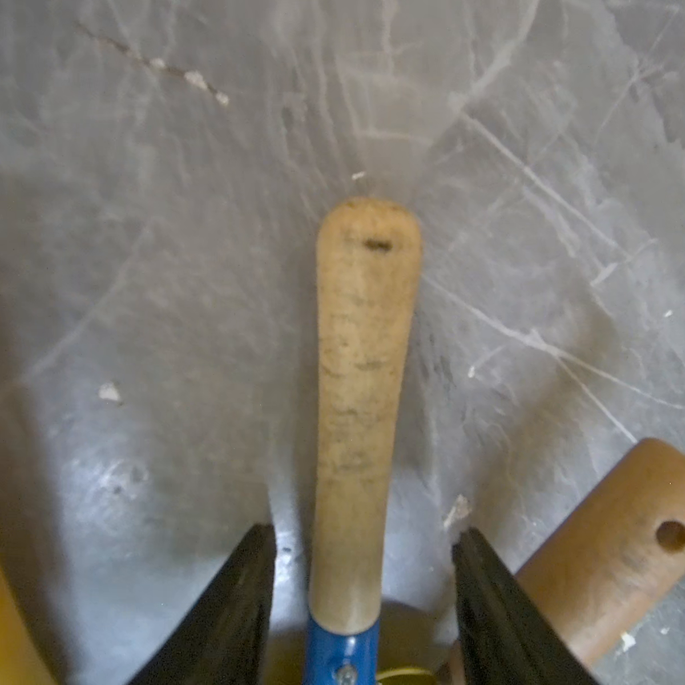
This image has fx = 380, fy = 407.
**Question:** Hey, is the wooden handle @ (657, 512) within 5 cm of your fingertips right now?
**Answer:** no

